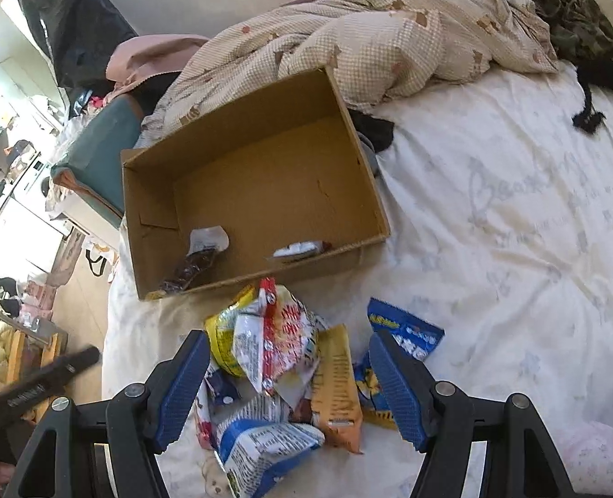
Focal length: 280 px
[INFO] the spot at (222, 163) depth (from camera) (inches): 15
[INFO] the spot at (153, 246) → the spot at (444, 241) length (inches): 14
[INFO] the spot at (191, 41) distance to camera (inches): 33
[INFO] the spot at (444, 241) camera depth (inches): 11
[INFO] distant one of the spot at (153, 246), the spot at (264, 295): spot at (153, 246)
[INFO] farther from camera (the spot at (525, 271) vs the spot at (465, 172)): spot at (465, 172)
